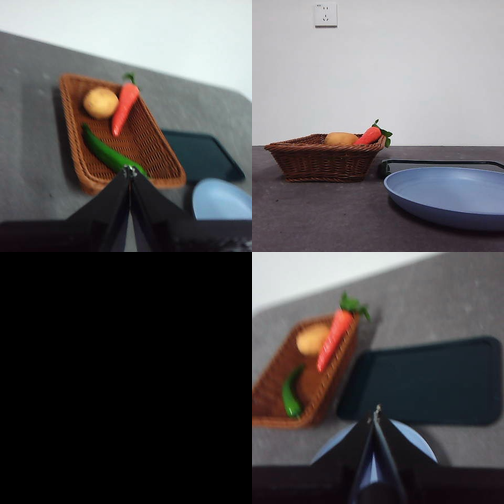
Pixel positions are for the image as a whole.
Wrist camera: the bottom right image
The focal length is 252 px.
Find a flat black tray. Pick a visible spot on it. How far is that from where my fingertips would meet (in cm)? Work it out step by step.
Where the fingertips would meet: pixel (374, 417), depth ≈ 13.4 cm
Flat black tray: pixel (428, 381), depth ≈ 40.6 cm
Ahead = object depth - fingertip depth = 40.6 - 13.4 = 27.2 cm
Right of the fingertips ≈ 8.8 cm
Down from the fingertips ≈ -0.6 cm
Straight-line distance = √(ahead² + right² + down²) = √(27.2² + 8.8² + (-0.6)²) = 28.6 cm
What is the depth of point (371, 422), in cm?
11.4
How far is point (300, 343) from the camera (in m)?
0.54
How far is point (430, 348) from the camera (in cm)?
44.8
